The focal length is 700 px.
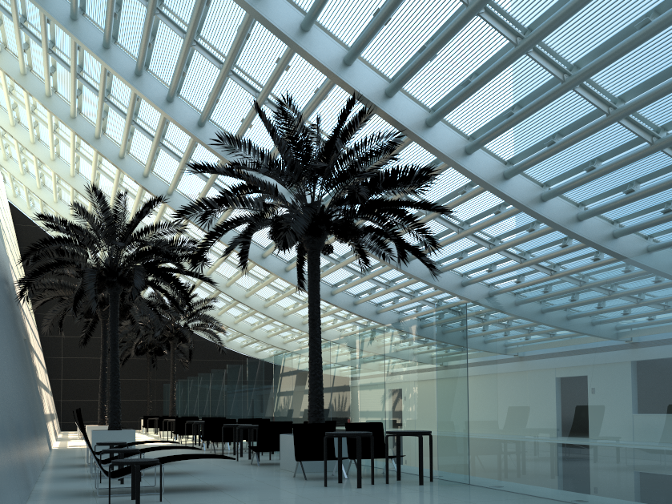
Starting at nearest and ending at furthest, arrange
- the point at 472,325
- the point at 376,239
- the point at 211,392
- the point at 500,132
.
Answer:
the point at 472,325
the point at 500,132
the point at 376,239
the point at 211,392

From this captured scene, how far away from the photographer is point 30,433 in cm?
1166

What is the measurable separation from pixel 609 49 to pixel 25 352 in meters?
14.3

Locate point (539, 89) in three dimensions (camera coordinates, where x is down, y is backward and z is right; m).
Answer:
(-2.67, -12.52, 3.42)

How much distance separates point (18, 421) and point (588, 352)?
7819 mm

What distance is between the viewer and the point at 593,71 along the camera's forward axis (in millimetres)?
11096

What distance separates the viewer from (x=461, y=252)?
63.7 feet

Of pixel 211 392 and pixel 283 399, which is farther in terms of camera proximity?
pixel 211 392

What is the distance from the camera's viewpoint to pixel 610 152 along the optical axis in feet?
43.4

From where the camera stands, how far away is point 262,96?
52.8 ft

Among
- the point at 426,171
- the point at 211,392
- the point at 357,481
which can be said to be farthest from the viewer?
the point at 211,392

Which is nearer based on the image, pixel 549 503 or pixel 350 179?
pixel 549 503

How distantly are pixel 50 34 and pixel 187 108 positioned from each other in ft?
17.0

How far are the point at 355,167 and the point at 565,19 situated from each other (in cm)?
392

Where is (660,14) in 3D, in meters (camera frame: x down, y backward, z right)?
(-3.14, -10.29, 4.39)

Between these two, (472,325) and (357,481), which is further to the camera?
(472,325)

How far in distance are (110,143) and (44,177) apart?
457 inches

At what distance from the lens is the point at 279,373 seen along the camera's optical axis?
17.8 metres

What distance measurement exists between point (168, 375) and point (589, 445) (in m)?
36.4

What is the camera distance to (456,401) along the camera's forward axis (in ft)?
32.5

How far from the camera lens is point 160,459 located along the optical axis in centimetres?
936

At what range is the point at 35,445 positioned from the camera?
12.4 metres

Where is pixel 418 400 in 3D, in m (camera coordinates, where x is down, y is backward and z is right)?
(2.44, -11.38, 1.37)
